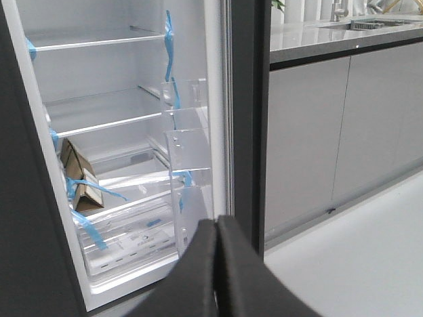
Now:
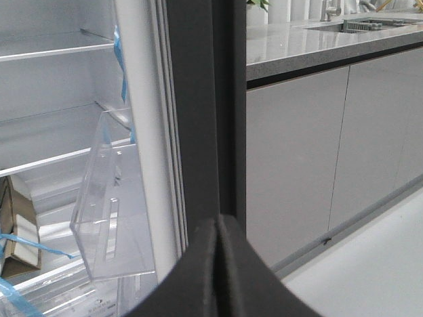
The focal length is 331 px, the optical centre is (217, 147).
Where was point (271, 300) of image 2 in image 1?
on the gripper
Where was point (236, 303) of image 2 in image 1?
on the gripper
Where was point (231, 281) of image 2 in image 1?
on the gripper
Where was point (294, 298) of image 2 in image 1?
on the gripper
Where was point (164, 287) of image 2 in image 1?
on the gripper
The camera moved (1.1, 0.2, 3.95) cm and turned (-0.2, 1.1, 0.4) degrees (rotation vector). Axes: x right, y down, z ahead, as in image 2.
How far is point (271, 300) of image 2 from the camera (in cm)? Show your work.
Match in image 1: it moves with the camera, so can't triangulate
Depth ≈ 6.7 cm
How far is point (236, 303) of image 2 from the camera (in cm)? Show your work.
Match in image 1: it moves with the camera, so can't triangulate
Depth ≈ 6.7 cm
